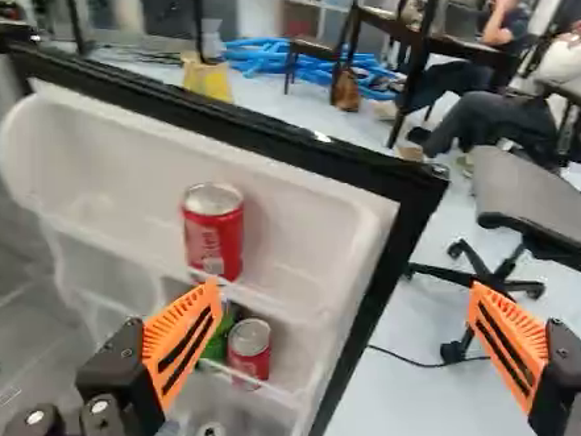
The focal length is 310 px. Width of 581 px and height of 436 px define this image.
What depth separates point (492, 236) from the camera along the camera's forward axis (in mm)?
1562

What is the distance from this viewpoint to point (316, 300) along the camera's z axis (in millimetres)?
356

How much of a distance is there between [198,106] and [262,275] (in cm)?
19.4

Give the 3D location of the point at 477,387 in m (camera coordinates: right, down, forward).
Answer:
(0.600, 0.552, 0.911)

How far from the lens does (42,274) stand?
63.0 centimetres

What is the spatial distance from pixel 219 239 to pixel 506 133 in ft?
6.051

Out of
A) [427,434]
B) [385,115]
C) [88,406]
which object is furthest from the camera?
[385,115]

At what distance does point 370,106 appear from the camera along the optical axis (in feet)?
9.940

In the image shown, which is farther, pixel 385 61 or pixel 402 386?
pixel 385 61

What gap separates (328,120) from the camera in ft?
8.386

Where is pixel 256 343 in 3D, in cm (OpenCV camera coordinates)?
(-4.3, 16.6, 42.4)

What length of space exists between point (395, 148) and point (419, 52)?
65.5cm

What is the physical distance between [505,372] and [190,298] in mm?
153

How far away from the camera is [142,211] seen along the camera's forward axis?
0.418 m

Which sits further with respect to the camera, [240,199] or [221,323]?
[221,323]

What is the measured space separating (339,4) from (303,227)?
3.949 meters

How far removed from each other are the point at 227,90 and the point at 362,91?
1.537 m

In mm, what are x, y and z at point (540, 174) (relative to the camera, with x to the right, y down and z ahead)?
(856, -151, 949)

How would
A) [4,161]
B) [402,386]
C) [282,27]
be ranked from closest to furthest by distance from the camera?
[4,161], [402,386], [282,27]

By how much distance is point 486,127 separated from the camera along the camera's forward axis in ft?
5.435

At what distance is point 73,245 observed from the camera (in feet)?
1.448

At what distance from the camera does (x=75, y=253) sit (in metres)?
0.448

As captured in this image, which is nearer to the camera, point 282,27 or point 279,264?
point 279,264
